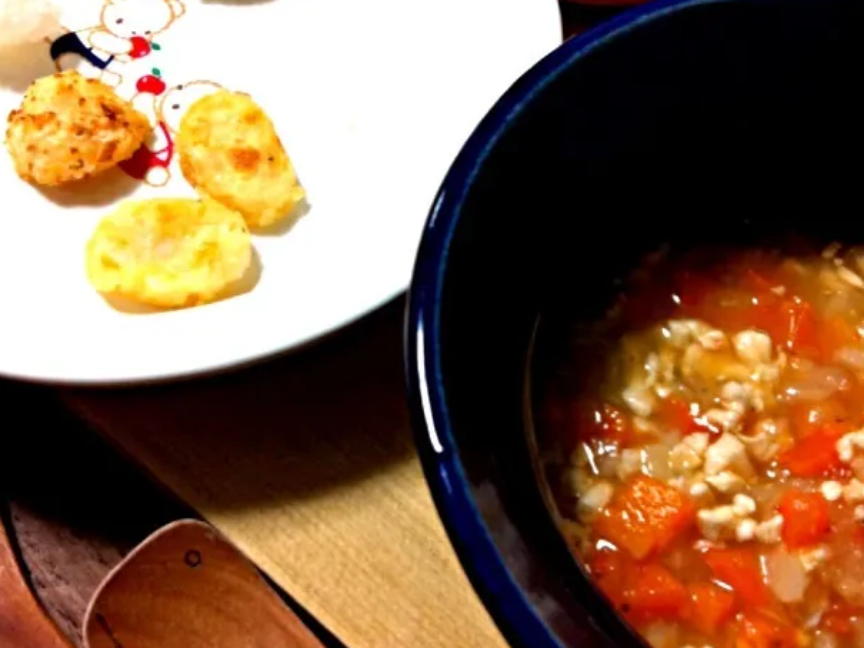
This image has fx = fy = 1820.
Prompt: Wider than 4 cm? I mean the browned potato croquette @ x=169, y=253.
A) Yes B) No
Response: B

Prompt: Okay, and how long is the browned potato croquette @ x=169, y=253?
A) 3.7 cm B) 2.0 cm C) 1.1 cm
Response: A

